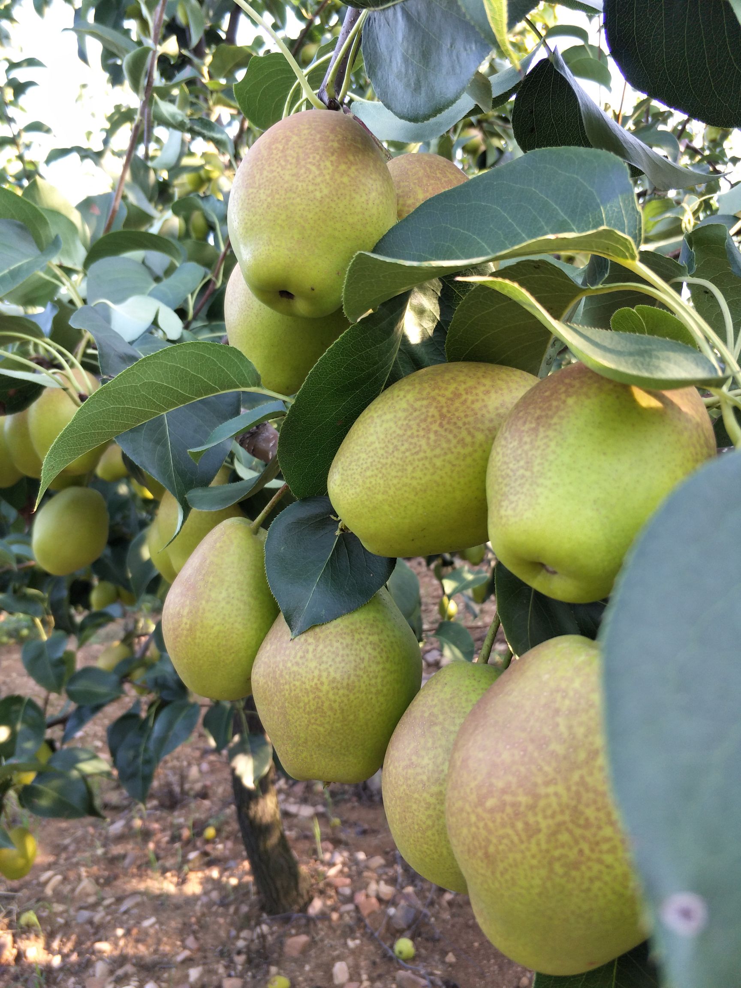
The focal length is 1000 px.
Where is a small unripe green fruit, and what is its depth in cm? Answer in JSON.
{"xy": [70, 531], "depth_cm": 82.3}
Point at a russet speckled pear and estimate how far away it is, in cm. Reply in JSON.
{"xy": [543, 816], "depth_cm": 30.0}
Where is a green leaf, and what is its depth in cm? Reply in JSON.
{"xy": [504, 222], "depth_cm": 33.4}
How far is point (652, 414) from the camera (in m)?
0.32
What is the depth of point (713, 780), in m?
0.22
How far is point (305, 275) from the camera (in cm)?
39.8
